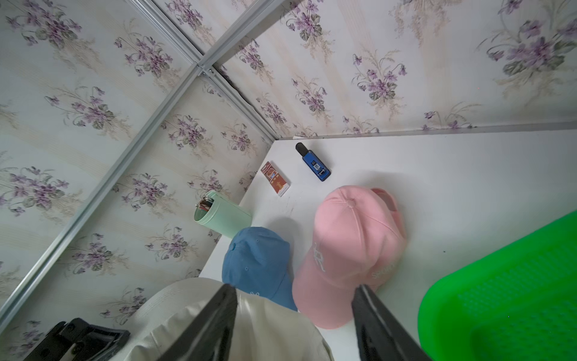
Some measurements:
1. Cutting the photo along a vertical line between the pink cap @ <349, 250> and the blue cap @ <256, 259>, which half, right or left, would the blue cap @ <256, 259> end up in?
left
2. Tracing a straight line with your finger from the pink cap @ <349, 250> toward the blue cap @ <256, 259>, do you move right or left?
left
